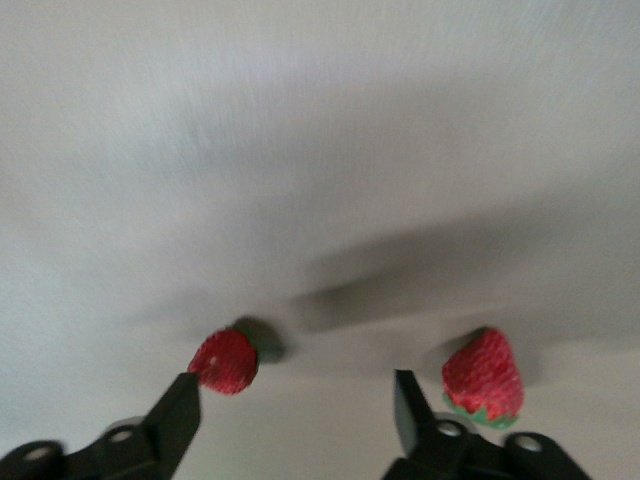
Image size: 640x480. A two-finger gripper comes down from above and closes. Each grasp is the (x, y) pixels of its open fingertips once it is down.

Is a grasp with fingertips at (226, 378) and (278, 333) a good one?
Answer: Yes

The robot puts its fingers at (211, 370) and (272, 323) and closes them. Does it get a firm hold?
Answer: Yes

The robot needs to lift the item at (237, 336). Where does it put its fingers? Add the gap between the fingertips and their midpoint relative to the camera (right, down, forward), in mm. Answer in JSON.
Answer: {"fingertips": [[193, 328], [279, 367]], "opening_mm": 50, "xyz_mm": [-45, 55, 202]}

